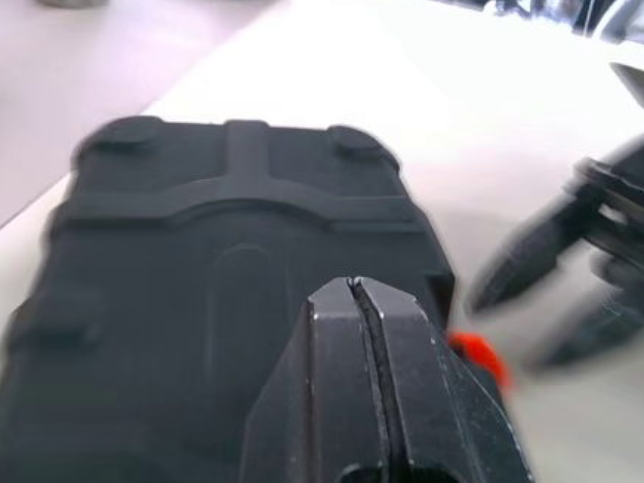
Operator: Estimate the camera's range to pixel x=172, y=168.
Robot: around 23.5 cm
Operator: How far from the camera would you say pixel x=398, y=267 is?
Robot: around 20.4 cm
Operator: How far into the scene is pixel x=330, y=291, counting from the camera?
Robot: around 8.4 cm
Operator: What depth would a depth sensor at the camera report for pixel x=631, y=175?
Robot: around 23.7 cm
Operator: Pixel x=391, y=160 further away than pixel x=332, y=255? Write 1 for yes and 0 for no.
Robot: 1
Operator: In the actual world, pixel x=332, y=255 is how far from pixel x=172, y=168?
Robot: around 7.9 cm
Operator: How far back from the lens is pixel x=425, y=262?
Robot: around 20.7 cm
